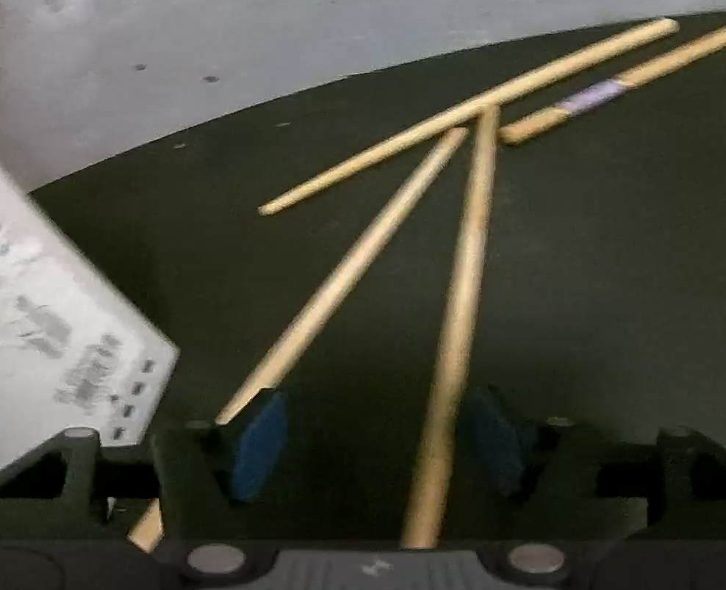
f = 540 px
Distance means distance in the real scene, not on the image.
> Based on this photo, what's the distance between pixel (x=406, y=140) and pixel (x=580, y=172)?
8.1cm
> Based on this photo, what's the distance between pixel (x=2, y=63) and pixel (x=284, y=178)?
19.9cm
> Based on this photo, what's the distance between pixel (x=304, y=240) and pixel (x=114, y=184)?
15.4cm
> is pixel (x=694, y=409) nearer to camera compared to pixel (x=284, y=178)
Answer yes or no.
yes
